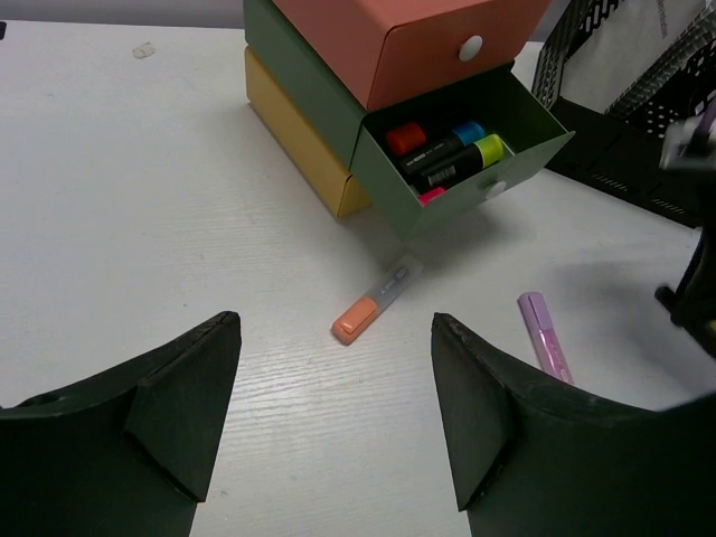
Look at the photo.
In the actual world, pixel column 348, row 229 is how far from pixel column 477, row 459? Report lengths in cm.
Close to 38.8 cm.

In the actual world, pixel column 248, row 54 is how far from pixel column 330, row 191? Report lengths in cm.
Close to 17.2 cm.

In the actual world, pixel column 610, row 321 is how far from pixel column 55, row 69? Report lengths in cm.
Close to 68.8 cm.

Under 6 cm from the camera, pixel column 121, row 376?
no

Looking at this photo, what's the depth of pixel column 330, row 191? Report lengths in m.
Approximately 0.452 m.

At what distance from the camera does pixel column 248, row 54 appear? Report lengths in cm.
Its depth is about 46.2 cm.

